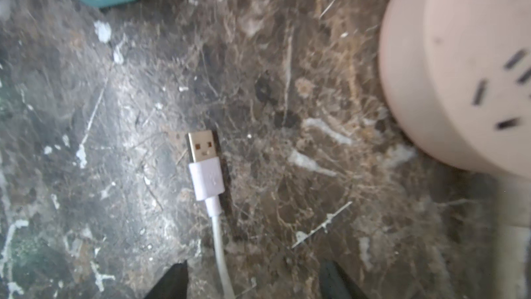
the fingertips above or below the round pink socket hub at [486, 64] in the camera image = Below.
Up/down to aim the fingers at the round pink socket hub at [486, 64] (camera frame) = Up.
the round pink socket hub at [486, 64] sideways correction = Right 75 millimetres.
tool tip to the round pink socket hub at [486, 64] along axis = 14 millimetres.
